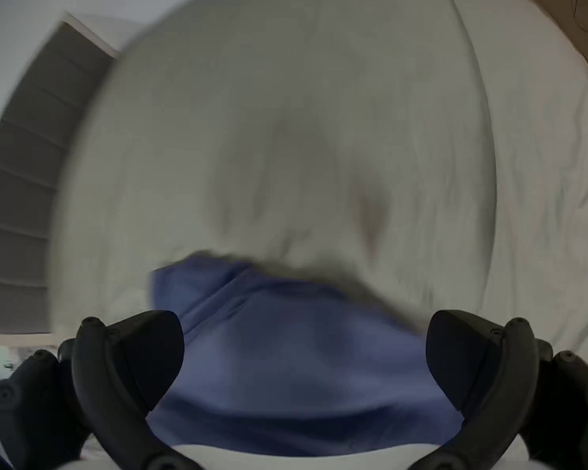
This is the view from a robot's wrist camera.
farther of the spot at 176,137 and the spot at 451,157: spot at 176,137
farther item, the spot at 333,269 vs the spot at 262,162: spot at 262,162
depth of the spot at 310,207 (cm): 17.6
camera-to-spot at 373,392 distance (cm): 15.0
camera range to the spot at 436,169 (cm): 14.7
